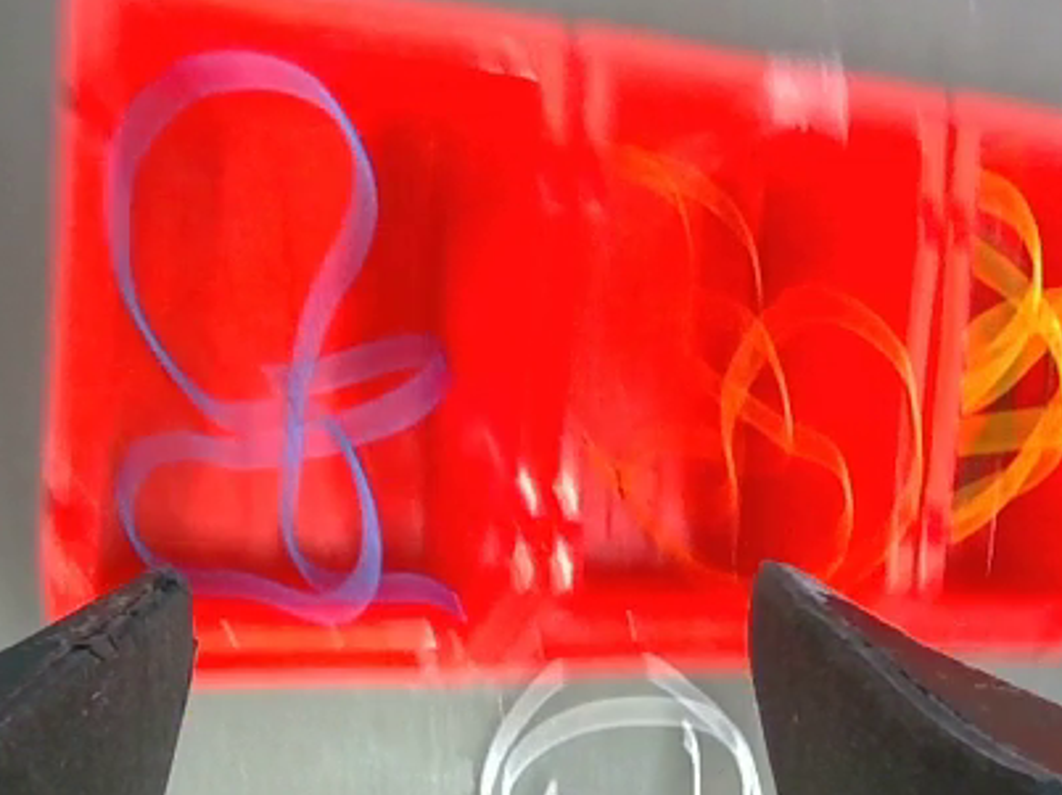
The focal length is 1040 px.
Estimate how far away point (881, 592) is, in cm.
30.9
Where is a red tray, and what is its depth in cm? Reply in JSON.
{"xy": [532, 141], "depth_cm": 26.1}
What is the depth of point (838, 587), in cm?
31.8
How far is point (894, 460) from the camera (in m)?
0.306
